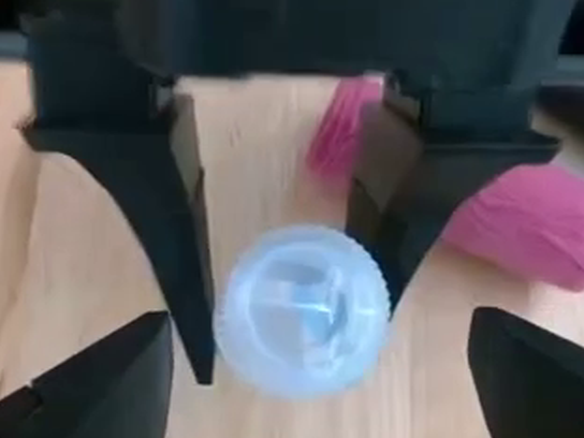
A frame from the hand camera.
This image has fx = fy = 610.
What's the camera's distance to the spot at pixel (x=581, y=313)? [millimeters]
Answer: around 230 mm
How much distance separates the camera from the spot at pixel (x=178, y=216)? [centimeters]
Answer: around 11.9 cm
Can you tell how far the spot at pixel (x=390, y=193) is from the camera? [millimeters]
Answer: around 128 mm
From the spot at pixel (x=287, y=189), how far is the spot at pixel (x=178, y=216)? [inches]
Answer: around 4.1 in
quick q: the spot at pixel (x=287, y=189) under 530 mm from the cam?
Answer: yep
